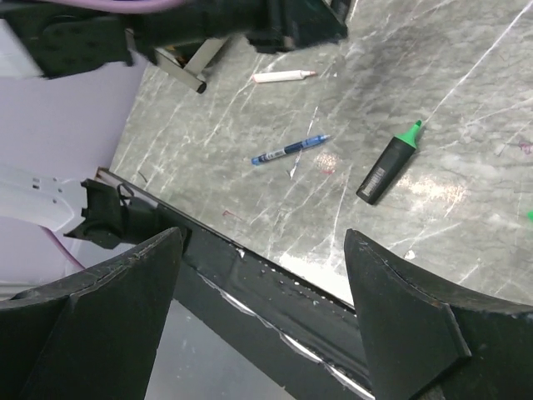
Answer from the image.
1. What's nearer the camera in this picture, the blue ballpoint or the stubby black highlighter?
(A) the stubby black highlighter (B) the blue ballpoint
(A) the stubby black highlighter
